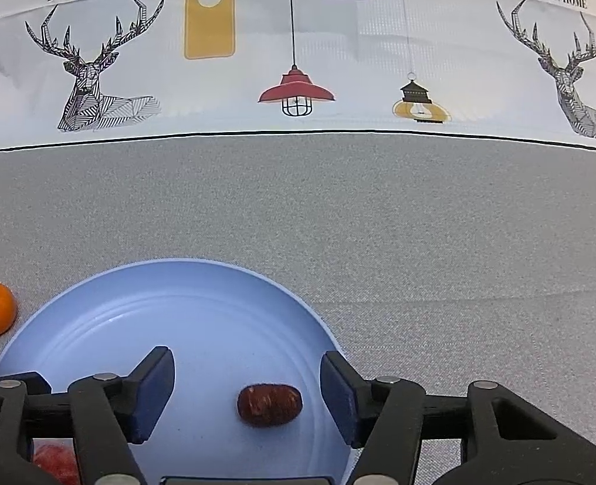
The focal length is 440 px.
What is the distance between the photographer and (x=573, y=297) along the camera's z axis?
28.0 cm

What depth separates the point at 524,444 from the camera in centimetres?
6.4

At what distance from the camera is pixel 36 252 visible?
0.305 m

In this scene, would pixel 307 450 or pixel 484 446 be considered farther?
pixel 307 450

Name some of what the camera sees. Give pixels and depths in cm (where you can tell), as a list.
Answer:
- dark red date (268,404): 20.6 cm
- red wrapped fruit (54,464)
- blue plate (164,307): 26.1 cm

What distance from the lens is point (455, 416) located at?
0.278 ft

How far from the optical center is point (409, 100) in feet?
1.542

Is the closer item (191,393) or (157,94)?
(191,393)

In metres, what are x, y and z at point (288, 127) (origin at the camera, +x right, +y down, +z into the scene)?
(-0.008, -0.117, 0.436)

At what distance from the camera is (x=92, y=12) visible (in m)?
0.466

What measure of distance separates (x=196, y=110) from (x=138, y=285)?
0.262 metres

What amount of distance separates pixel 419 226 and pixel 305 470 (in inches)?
8.01

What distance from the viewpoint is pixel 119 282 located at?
258 millimetres

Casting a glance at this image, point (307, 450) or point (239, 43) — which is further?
point (239, 43)

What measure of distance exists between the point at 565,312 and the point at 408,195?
0.160 m

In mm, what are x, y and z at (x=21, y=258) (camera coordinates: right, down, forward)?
(-217, 12, 299)

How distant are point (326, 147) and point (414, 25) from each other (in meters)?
0.219

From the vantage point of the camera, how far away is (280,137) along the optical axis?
421 millimetres
